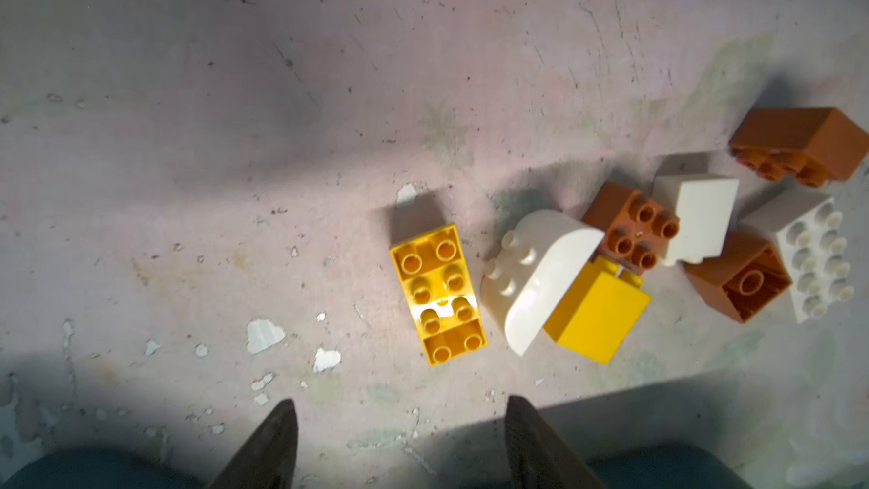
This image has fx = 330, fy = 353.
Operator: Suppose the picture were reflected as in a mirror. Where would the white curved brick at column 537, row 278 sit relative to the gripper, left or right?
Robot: left
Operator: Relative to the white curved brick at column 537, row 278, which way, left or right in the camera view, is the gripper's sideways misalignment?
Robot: left
